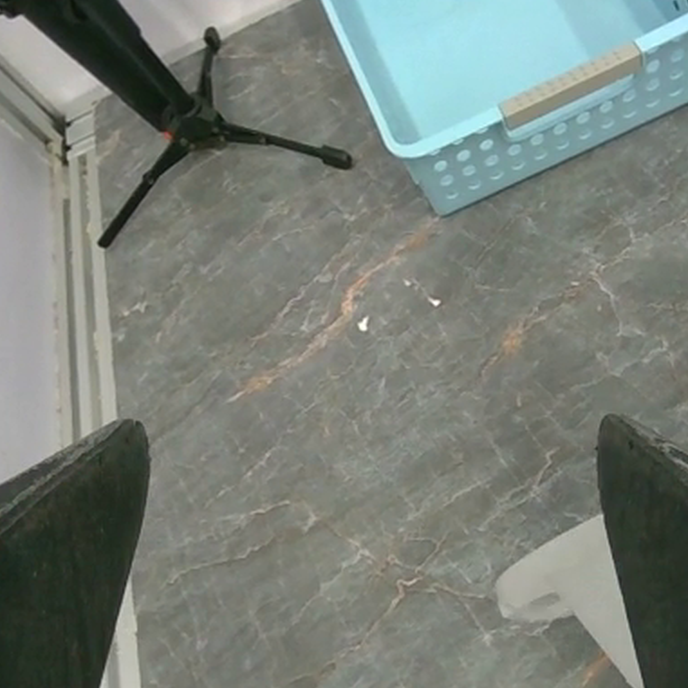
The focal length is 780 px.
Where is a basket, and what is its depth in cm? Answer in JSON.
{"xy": [533, 17], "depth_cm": 55.3}
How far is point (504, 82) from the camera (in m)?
0.538
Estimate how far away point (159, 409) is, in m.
0.523
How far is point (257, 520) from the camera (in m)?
0.465
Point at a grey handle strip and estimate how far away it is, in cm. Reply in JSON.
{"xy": [566, 89], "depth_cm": 42.1}
